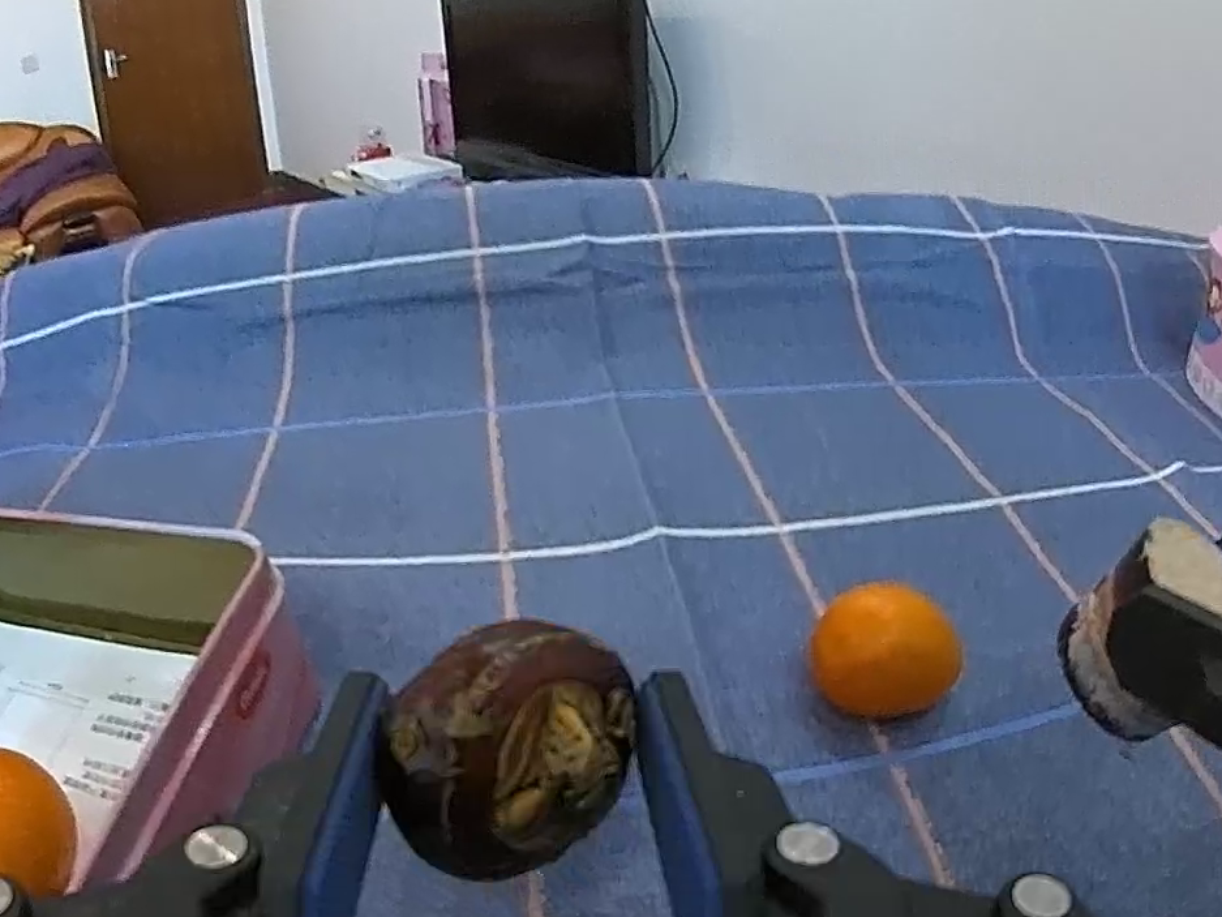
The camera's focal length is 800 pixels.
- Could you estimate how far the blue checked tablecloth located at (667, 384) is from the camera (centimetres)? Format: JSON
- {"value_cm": 32.7}
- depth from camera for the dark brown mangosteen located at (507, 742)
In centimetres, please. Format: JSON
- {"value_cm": 9.9}
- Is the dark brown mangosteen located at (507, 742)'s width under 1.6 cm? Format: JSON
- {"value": false}
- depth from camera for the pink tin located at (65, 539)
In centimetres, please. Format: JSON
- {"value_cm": 19.9}
